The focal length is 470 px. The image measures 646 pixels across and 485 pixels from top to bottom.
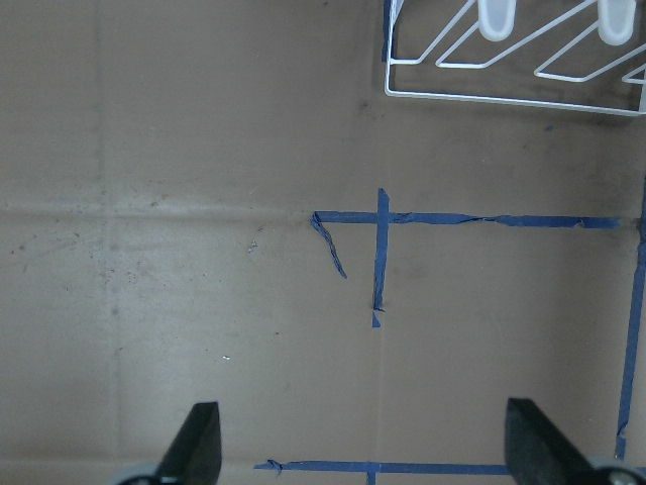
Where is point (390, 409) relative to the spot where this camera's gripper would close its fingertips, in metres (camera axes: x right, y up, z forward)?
(0.050, -0.101, 0.287)

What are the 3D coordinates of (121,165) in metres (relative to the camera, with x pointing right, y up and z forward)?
(-0.182, 0.069, 0.420)

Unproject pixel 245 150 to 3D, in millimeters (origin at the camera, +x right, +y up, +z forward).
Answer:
(-71, 82, 418)

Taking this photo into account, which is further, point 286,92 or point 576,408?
point 576,408

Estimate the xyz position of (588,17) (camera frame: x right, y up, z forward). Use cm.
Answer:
(22.8, 19.4, 40.2)

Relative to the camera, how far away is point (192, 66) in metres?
0.410

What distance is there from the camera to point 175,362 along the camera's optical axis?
442mm

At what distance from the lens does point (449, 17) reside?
1.327 feet

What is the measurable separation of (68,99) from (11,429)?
31.9cm

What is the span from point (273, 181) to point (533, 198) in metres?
0.235

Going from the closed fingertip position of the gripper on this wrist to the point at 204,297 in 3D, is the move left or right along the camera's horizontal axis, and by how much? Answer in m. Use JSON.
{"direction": "left", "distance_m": 0.123}

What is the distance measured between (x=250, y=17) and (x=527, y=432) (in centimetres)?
38.9

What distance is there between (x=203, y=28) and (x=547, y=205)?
342 mm

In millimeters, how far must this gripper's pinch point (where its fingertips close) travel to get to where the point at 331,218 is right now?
277

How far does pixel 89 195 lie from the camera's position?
423mm

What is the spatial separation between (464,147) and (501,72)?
70mm

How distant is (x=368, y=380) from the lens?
1.455 ft

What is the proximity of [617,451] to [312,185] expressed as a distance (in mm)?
389

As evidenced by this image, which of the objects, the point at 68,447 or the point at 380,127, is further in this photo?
the point at 68,447

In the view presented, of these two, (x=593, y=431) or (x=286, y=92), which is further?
(x=593, y=431)

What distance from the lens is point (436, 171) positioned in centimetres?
42.0

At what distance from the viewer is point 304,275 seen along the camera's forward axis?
17.00 inches

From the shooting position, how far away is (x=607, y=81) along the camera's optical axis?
16.12 inches

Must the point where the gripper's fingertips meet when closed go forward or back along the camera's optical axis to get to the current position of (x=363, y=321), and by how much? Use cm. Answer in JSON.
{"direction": "forward", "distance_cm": 27.7}

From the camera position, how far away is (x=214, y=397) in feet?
1.464
